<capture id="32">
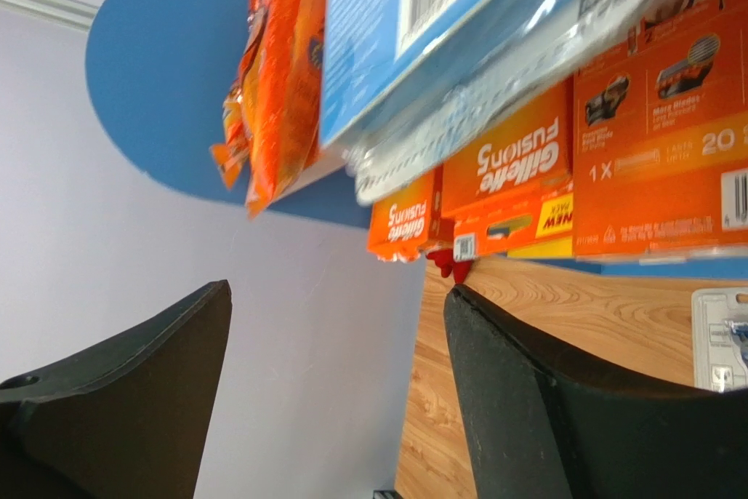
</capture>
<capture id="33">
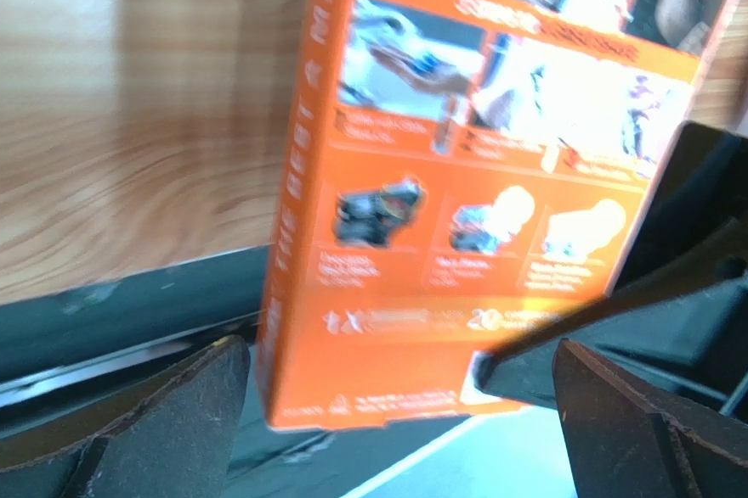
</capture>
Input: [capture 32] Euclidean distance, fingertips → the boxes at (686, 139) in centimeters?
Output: About 13.5 centimeters
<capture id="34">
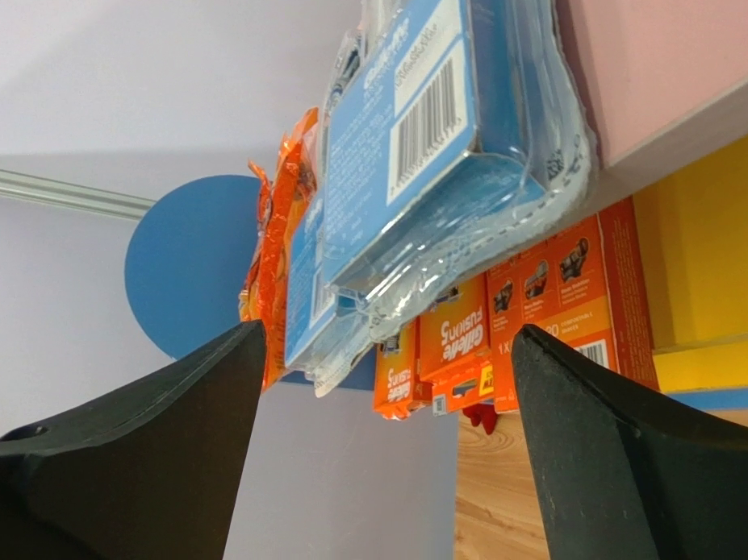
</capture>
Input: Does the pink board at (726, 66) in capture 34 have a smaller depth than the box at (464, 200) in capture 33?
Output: Yep
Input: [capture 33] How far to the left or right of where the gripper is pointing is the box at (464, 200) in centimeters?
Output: Right: 1.6 centimeters
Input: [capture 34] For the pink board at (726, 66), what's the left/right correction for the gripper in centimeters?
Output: Right: 5.1 centimeters
